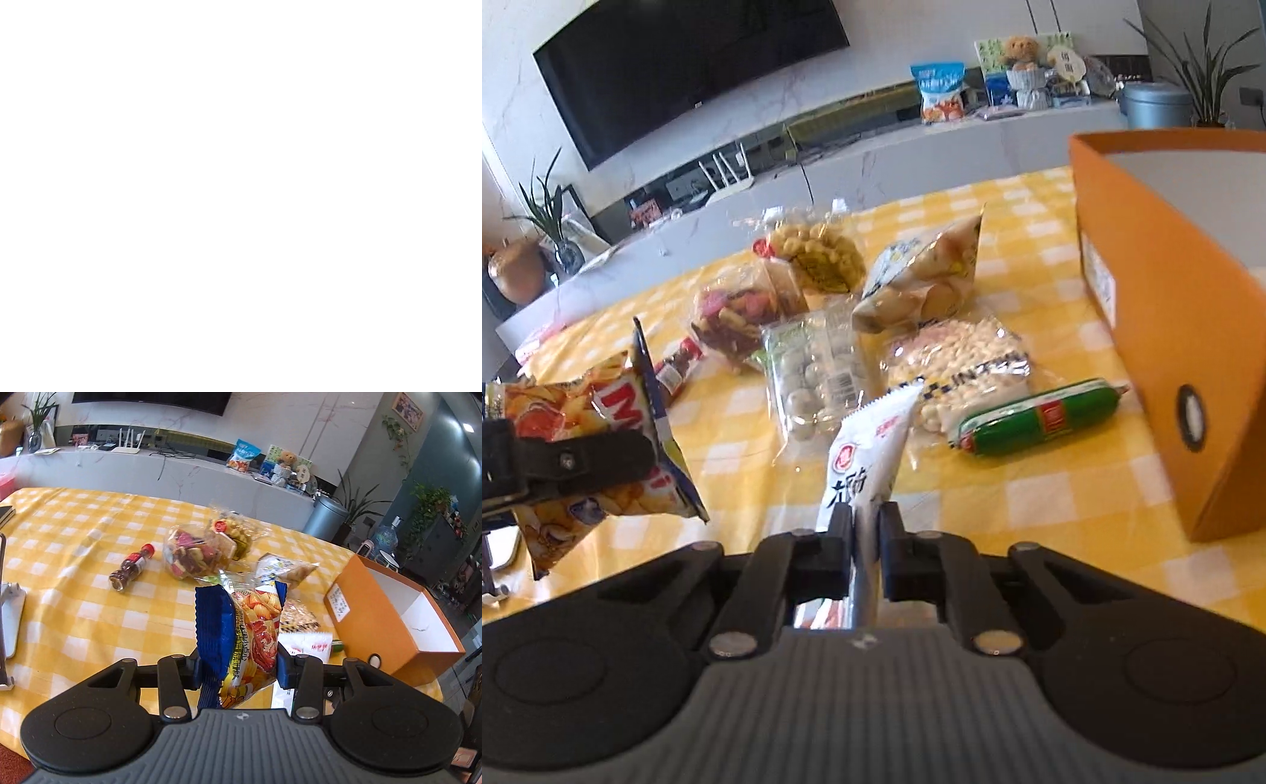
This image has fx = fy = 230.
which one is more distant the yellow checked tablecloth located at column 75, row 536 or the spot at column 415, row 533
Comparing how far the yellow checked tablecloth located at column 75, row 536 and the spot at column 415, row 533 are from the camera, the farther is the spot at column 415, row 533.

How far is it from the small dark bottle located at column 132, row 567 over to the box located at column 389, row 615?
The actual distance between the small dark bottle located at column 132, row 567 and the box located at column 389, row 615 is close to 358 mm.

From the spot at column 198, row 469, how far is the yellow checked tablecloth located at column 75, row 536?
The distance of the spot at column 198, row 469 from the yellow checked tablecloth located at column 75, row 536 is about 1238 mm.

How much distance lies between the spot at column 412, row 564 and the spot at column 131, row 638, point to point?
The vector from the spot at column 412, row 564 to the spot at column 131, row 638 has a length of 2950 mm.

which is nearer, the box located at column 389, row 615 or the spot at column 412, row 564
Comparing the box located at column 389, row 615 and the spot at column 412, row 564, the smaller distance from the camera belongs to the box located at column 389, row 615.

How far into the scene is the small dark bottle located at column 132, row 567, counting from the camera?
In this image, the depth of the small dark bottle located at column 132, row 567 is roughly 276 mm.

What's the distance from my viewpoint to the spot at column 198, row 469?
The distance from the camera to the spot at column 198, row 469 is 1313 mm.

